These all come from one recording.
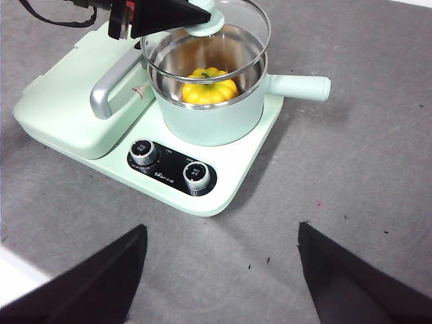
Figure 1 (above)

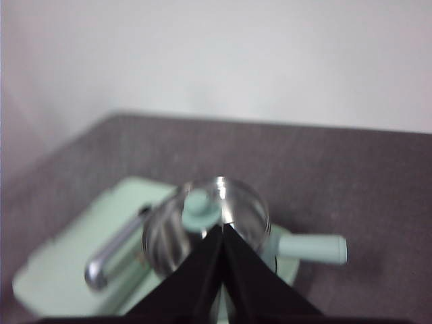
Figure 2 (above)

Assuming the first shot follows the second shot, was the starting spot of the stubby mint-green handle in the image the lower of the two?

Yes

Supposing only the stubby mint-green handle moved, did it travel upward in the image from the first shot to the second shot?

No

